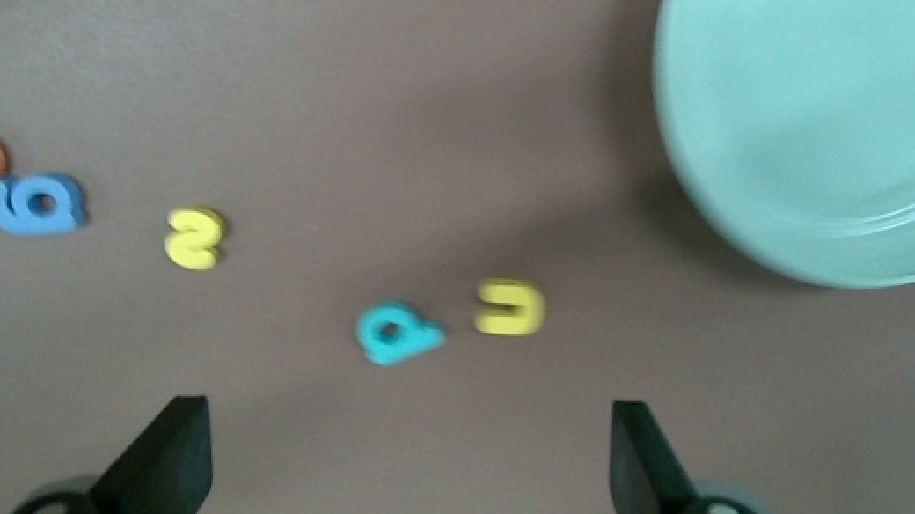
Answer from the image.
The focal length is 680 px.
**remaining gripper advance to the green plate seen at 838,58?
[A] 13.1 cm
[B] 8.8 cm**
A

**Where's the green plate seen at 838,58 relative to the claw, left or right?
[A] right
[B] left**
A

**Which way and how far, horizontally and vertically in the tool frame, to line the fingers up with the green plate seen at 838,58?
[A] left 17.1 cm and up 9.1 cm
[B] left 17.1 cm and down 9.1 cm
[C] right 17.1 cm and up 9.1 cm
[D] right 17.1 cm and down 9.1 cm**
C

